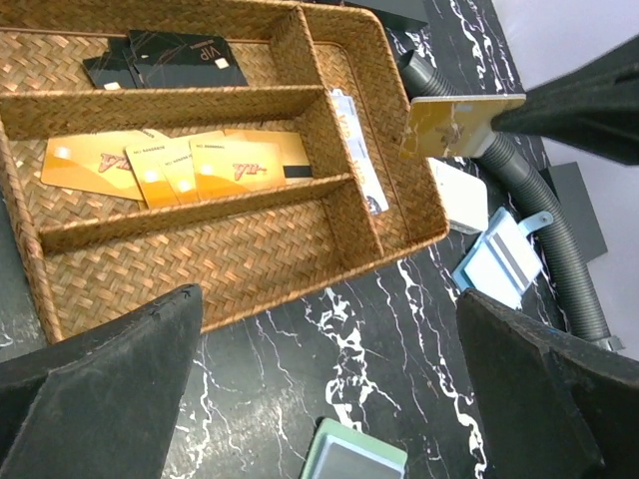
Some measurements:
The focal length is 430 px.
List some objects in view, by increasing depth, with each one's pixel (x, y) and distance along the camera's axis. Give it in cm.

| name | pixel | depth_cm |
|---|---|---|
| black card | [110, 71] | 33.8 |
| black card | [115, 44] | 34.8 |
| black card | [162, 59] | 36.0 |
| black box | [566, 181] | 68.2 |

